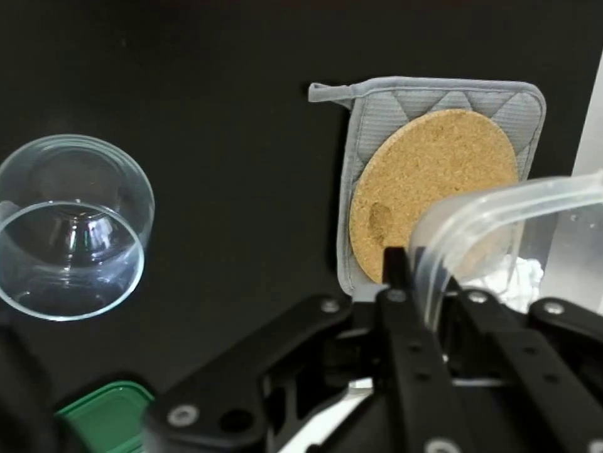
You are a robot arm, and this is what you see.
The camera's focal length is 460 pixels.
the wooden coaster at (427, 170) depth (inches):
15.8
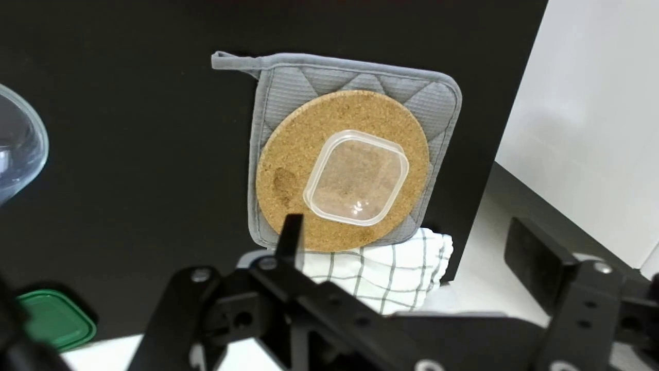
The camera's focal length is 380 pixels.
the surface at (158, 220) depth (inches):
14.9
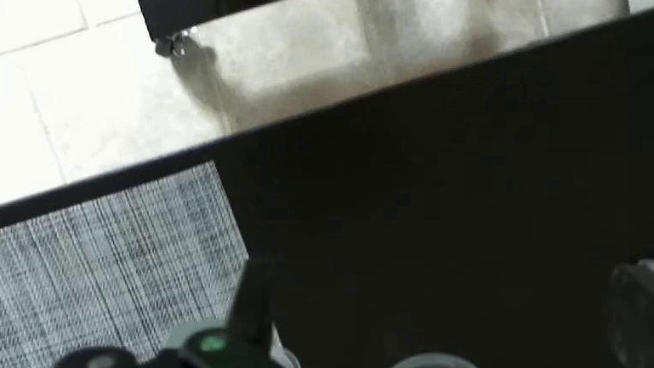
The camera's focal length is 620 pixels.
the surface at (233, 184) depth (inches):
16.4
